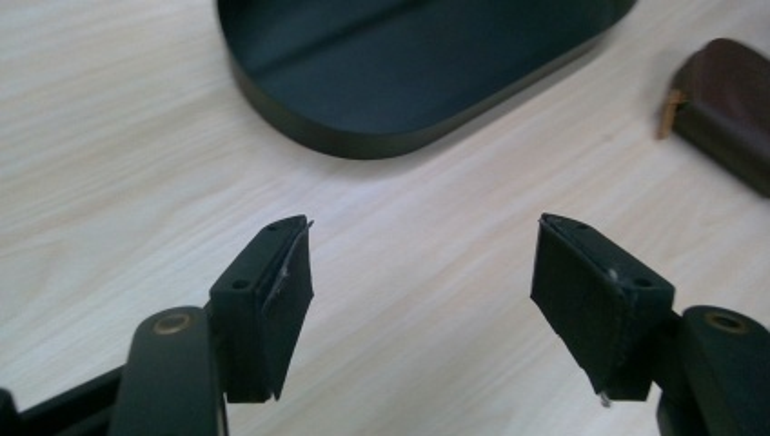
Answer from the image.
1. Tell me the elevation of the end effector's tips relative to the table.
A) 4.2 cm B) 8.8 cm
B
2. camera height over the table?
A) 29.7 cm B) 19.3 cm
B
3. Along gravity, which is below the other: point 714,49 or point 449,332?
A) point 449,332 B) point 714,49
A
